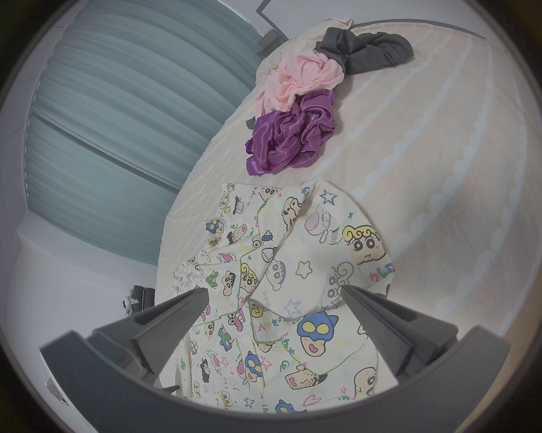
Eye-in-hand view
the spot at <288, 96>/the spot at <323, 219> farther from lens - the spot at <288, 96>
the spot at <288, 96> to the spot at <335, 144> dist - 14.3 cm
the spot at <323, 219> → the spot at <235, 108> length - 145.1 cm
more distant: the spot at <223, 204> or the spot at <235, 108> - the spot at <235, 108>
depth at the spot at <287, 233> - 20.9 cm
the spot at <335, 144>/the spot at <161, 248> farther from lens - the spot at <161, 248>
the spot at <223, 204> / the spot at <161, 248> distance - 103.8 cm
